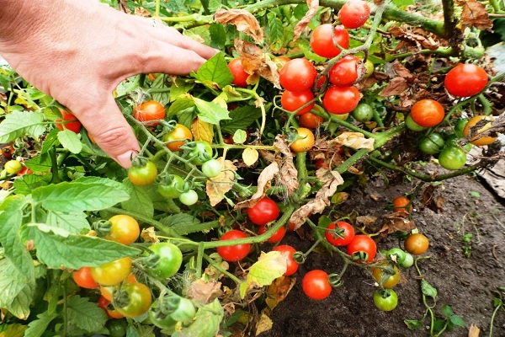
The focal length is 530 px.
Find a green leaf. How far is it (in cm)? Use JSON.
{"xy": [77, 249], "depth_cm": 30.7}
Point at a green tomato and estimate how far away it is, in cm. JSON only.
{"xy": [166, 259], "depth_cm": 34.2}
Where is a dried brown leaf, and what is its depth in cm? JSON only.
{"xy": [241, 22], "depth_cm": 41.4}
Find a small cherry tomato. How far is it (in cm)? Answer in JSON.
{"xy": [234, 248], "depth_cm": 42.1}
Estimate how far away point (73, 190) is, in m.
0.327
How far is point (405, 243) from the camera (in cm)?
50.7
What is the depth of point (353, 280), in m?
0.573
